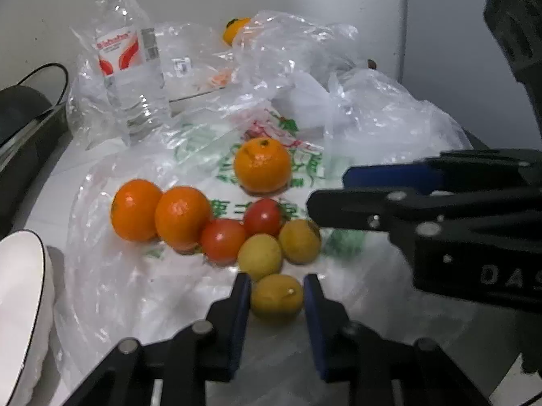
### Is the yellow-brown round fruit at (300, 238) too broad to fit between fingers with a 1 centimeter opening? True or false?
True

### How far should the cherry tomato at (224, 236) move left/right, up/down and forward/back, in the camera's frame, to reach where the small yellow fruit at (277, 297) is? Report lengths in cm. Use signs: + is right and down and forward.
+3.0, +2.5, -3.1

